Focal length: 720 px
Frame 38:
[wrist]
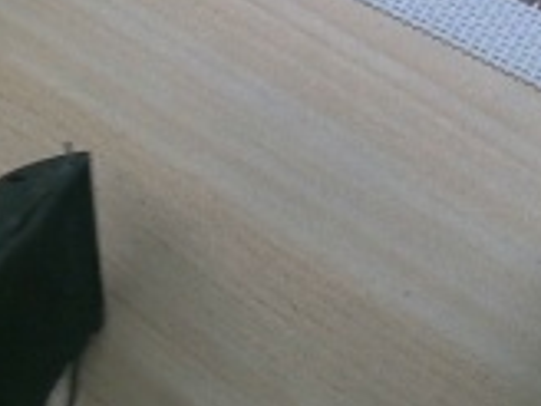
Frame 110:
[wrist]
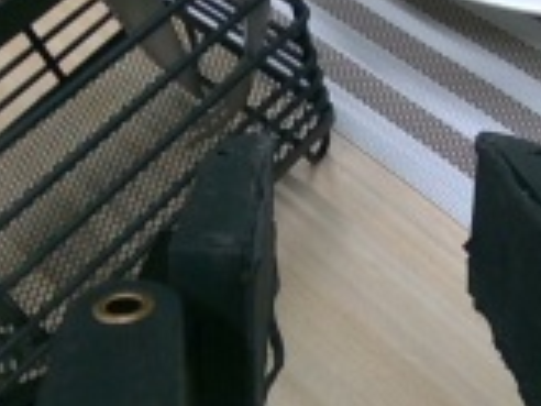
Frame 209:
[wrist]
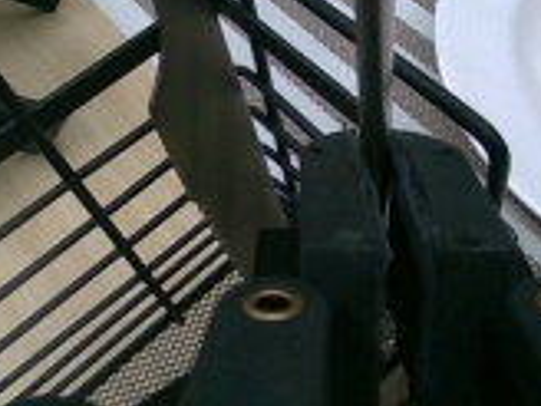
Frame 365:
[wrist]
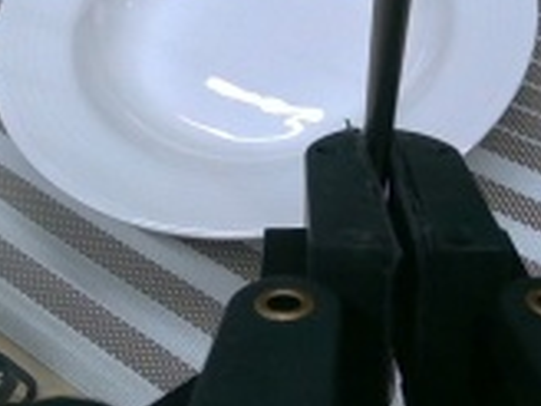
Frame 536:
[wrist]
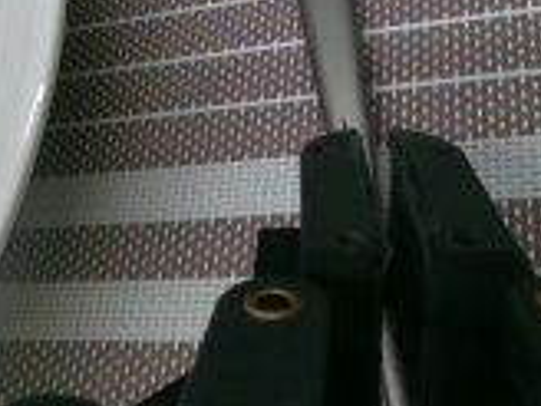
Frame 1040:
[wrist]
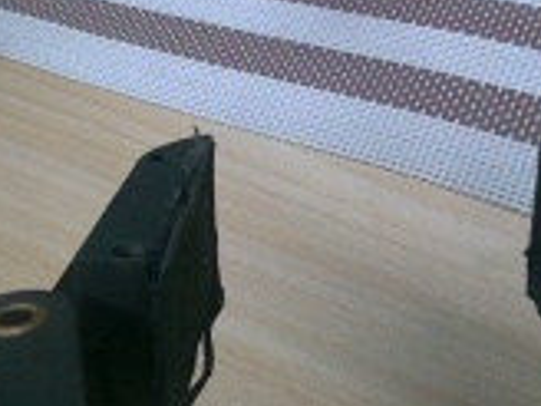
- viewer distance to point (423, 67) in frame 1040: 15.7 cm
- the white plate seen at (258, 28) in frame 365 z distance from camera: 30.4 cm
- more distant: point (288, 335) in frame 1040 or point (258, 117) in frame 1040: Point (258, 117) in frame 1040
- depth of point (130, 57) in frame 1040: 18.7 cm
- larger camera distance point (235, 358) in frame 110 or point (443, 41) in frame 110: Point (443, 41) in frame 110
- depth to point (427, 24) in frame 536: 13.3 cm
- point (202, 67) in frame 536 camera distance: 15.1 cm
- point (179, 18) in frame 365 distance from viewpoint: 31.2 cm
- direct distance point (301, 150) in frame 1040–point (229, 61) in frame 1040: 3.4 cm
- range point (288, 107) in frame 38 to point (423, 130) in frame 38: 2.2 cm
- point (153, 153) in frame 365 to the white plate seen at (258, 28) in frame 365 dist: 8.1 cm
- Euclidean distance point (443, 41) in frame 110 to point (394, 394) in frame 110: 12.7 cm
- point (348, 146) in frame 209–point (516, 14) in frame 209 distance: 19.0 cm
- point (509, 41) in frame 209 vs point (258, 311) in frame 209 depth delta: 18.5 cm
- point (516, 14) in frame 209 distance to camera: 26.3 cm
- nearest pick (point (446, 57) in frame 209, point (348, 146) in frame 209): Point (348, 146) in frame 209
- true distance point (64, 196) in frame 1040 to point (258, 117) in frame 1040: 5.0 cm
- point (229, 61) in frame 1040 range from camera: 17.5 cm
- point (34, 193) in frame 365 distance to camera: 28.5 cm
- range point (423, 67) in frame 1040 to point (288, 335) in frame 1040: 6.5 cm
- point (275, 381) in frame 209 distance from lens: 6.1 cm
